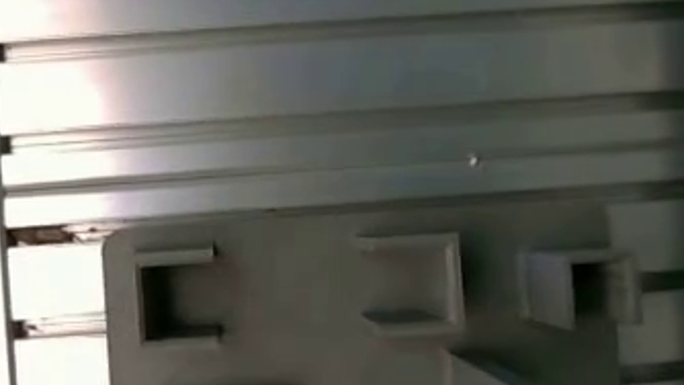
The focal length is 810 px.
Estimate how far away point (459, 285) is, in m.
0.31
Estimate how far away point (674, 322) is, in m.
0.35
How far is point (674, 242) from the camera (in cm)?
35.3
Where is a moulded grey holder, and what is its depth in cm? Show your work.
Position in the image: (568, 283)
Edges: (521, 289), (639, 289)
Span in pixels = 639 − 521 = 118 px
Physical span ≈ 4.7 cm
Distance from the camera = focal length × physical span / span in pixels = 810 × 4.7 / 118 = 32.3 cm
